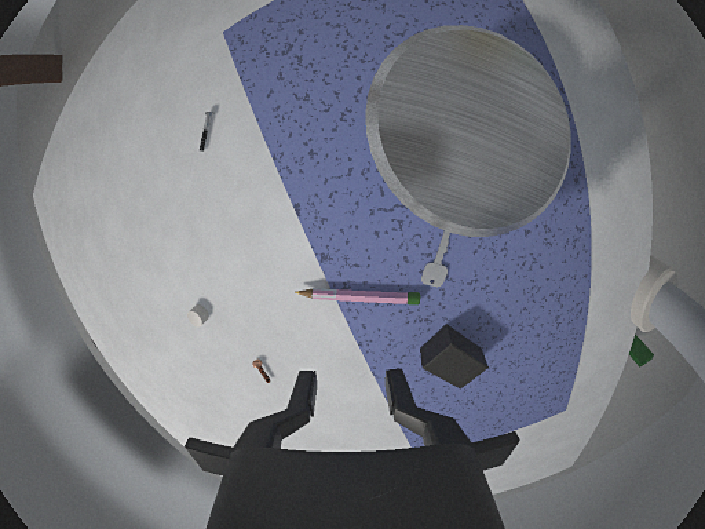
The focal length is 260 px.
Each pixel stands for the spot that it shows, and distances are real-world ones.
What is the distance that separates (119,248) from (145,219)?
0.287 ft

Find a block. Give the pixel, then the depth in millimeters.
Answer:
[452,357], 196 millimeters

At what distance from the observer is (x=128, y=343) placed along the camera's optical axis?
331 mm

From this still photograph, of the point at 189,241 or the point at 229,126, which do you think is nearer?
the point at 229,126

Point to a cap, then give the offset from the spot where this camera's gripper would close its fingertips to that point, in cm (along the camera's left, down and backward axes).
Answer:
(197, 316), offset (16.6, -0.5, -11.2)

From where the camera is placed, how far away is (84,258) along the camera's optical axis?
0.274m

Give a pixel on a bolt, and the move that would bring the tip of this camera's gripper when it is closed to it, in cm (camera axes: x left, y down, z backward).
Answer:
(205, 130), offset (12.2, -17.4, -4.3)

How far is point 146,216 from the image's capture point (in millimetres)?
222

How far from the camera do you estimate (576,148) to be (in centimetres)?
14.1

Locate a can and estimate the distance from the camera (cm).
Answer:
(468, 130), 6.5 cm

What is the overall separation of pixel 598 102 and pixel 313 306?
0.324 meters

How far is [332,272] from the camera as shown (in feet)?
0.699

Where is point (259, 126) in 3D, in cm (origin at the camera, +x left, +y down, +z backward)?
(7.2, -10.7, -17.3)

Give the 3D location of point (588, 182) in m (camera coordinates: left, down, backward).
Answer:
(-0.203, -0.070, -0.150)

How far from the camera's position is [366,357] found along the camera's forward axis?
0.802 ft

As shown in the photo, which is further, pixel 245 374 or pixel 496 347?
pixel 245 374

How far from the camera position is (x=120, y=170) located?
8.03 inches

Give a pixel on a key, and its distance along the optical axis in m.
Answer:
[435,266], 0.196 m

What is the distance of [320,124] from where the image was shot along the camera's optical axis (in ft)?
0.553

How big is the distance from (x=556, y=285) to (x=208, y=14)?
41.0 centimetres

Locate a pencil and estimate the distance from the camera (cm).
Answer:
(362, 295), 20.7 cm

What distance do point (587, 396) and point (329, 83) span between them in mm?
502
